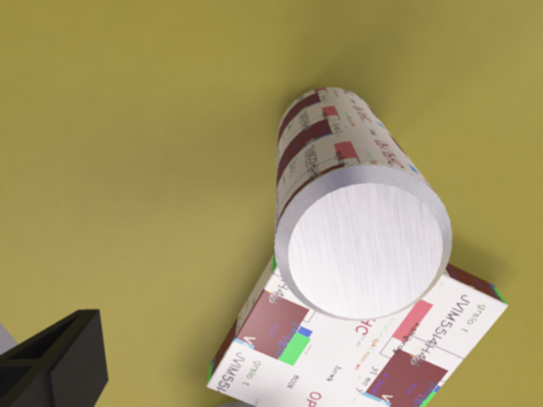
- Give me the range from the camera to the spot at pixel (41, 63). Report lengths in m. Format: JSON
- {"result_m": 0.258}
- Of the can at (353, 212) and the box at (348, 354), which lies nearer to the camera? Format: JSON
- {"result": "can"}
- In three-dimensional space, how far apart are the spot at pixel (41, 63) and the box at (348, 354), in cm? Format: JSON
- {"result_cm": 23.6}
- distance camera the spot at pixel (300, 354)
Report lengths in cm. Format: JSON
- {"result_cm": 29.8}
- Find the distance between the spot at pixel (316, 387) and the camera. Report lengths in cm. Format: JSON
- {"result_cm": 30.8}
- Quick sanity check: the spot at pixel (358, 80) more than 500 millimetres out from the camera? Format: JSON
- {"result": false}
